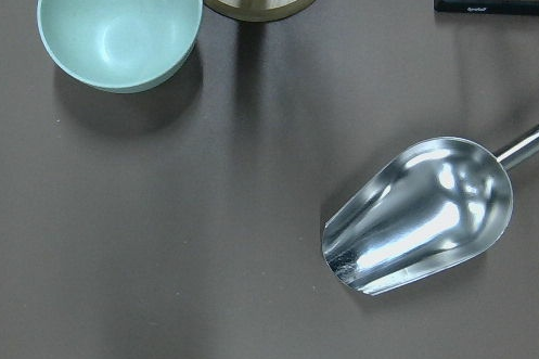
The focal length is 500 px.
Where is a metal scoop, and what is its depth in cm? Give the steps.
Position in the image: (419, 216)
Edge pixels: (426, 140), (473, 257)
Apparent size = sqrt((473 - 426)^2 + (257 - 140)^2) = 126 px
True size ≈ 9.8 cm
Distance = focal length * true size / apparent size = 500 * 9.8 / 126 = 38.9 cm
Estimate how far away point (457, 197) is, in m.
0.393
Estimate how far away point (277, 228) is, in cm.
42.9
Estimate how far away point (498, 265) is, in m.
0.415
